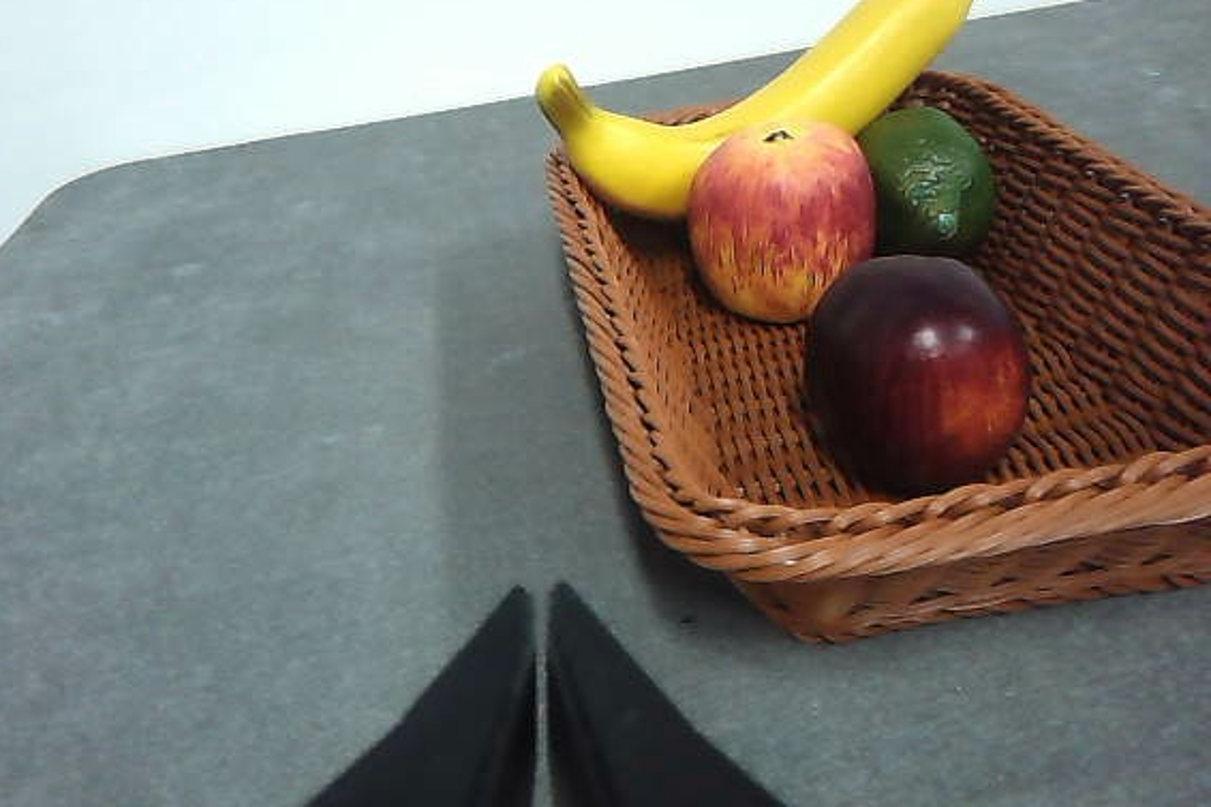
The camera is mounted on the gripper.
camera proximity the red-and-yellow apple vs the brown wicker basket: The brown wicker basket.
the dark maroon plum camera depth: 10 in.
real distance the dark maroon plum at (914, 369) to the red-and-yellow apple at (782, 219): 4 in.
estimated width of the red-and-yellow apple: 3 in.
